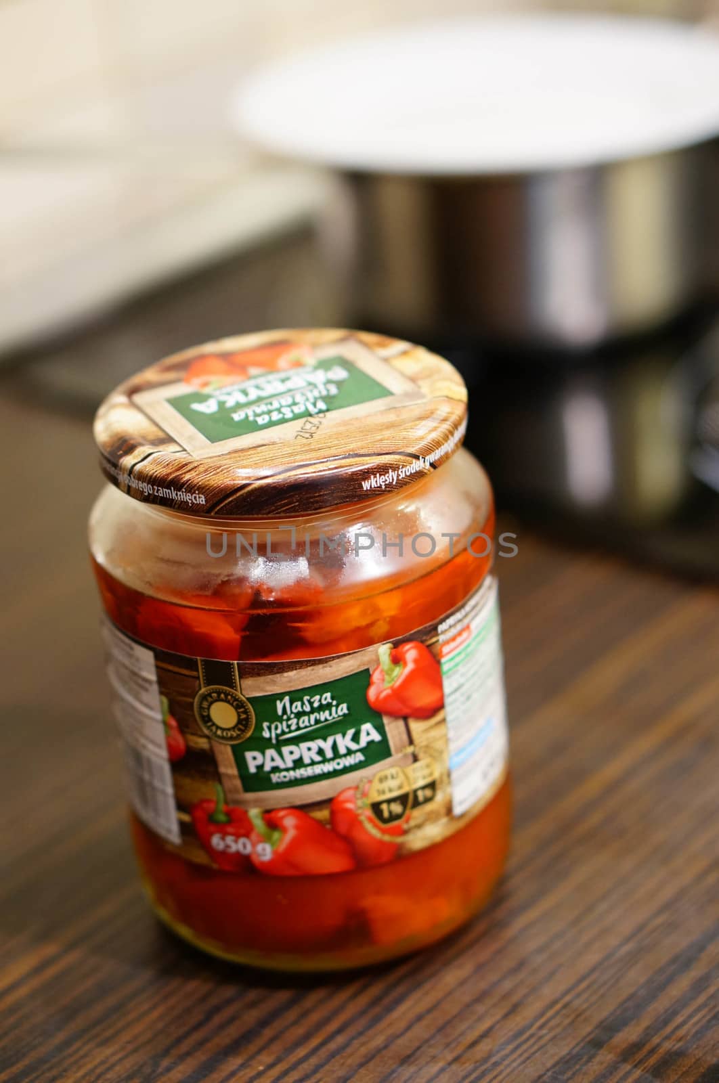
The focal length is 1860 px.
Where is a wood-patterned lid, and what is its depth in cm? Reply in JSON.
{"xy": [283, 422], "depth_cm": 42.0}
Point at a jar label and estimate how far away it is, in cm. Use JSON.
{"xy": [315, 746], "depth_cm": 42.0}
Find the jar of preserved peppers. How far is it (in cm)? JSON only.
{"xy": [302, 646], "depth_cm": 41.5}
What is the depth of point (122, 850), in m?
0.500
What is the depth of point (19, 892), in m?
0.487
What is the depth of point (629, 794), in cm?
50.2
